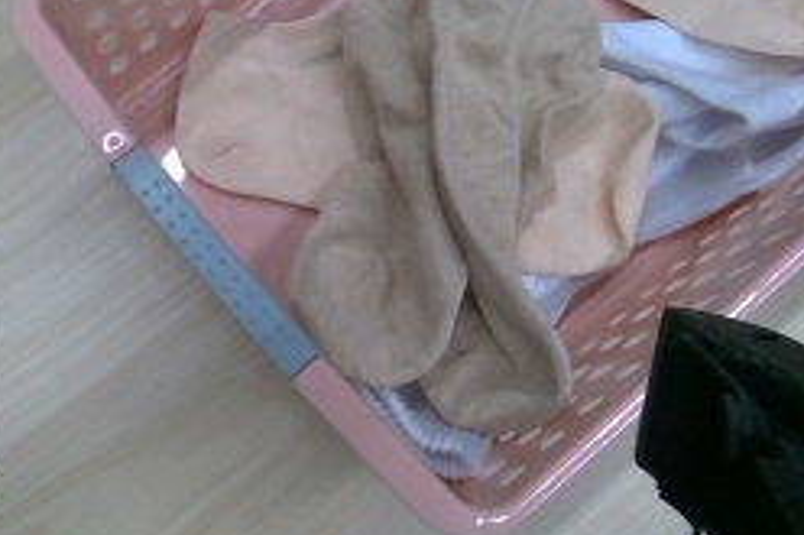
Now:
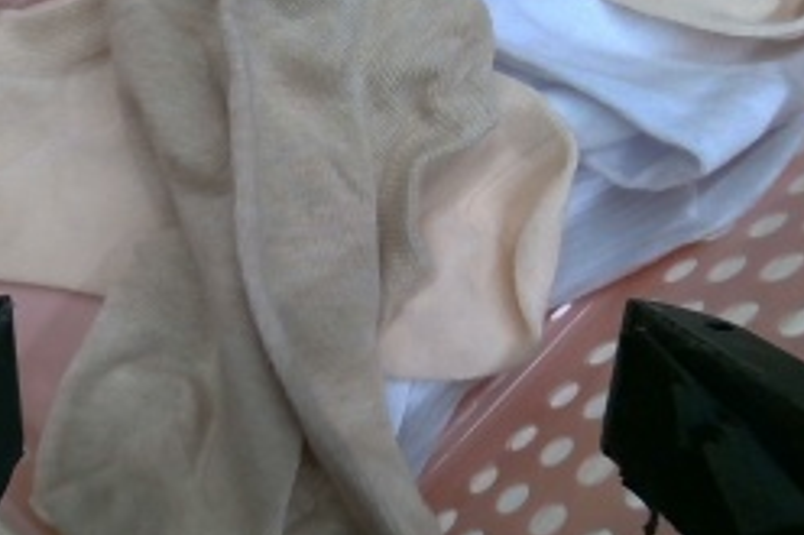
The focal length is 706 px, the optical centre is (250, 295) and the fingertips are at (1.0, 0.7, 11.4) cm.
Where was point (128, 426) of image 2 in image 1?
[341, 280]
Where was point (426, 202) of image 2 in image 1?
[552, 145]
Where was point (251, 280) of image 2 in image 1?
[440, 168]
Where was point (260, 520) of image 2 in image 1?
[434, 326]
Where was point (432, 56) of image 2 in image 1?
[560, 45]
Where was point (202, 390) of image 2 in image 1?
[390, 266]
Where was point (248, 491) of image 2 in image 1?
[426, 309]
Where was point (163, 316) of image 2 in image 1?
[368, 212]
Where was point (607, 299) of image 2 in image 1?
[685, 239]
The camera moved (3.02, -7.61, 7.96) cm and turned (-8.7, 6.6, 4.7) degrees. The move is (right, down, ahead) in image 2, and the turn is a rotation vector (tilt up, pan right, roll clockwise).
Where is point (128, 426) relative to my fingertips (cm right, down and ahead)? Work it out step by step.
Same point in image 1: (341, 280)
Lens distortion: small
Corrected for the turn = (341, 280) rotated by (8.7, -6.6, -4.7) degrees = (254, 168)
Disparity in y = 168 - 426 = -258 px
Pixels from centre = 168 - 295 = -127 px
Depth = (focal length * move down - pixels from centre * move ahead) / disparity = (706 * (-7.61) - (-127) * 7.96) / (-258) = (-5372.66 - (-1010.92)) / (-258) = -4361.74 / (-258) = 16.9 cm
Right of the camera = (x - centre x) * depth / focal length = (128 - 250) * 16.9 / 706 = -2.9 cm
Down from the camera = (y - centre y) * depth / focal length = (426 - 295) * 16.9 / 706 = 3.1 cm
Offset = (right, down, depth) - fingertips = (-2.9, 3.1, 16.9) - (1.0, 0.7, 11.4) = (-3.9, 2.4, 5.5) cm
Between the fingers? no
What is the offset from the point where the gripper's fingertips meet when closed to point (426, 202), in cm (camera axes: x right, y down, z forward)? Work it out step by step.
Same point in image 1: (552, 145)
Lens distortion: small
Corrected for the turn = (552, 145) rotated by (8.7, -6.6, -4.7) degrees = (454, 16)
Disparity in y = 16 - 202 = -186 px
Pixels from centre = 16 - 295 = -279 px
Depth = (focal length * move down - pixels from centre * move ahead) / disparity = (706 * (-7.61) - (-279) * 7.96) / (-186) = (-5372.66 - (-2220.84)) / (-186) = -3151.82 / (-186) = 16.9 cm
Right of the camera = (x - centre x) * depth / focal length = (426 - 250) * 16.9 / 706 = 4.2 cm
Down from the camera = (y - centre y) * depth / focal length = (202 - 295) * 16.9 / 706 = -2.2 cm
Offset = (right, down, depth) - fingertips = (4.2, -2.2, 16.9) - (1.0, 0.7, 11.4) = (3.2, -2.9, 5.5) cm
Between the fingers? no
